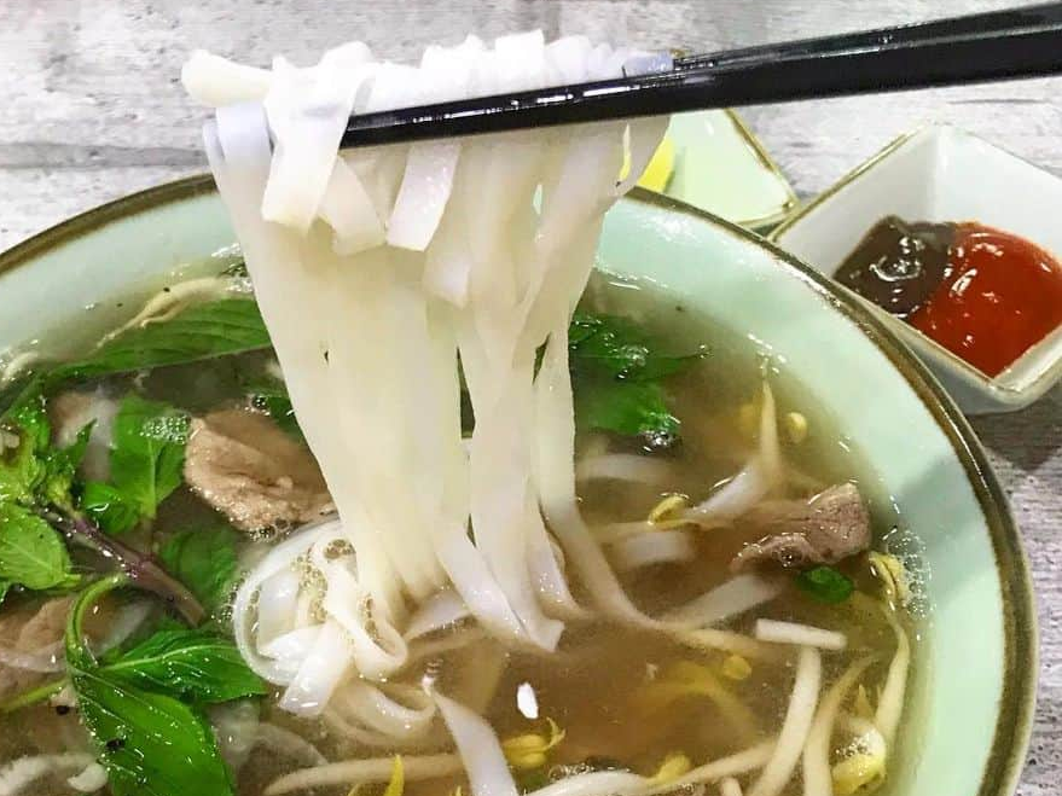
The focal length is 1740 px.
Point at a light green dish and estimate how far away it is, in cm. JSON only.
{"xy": [726, 170], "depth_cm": 39.1}
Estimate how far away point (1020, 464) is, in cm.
34.7
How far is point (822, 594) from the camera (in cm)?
31.1
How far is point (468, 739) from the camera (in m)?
0.30
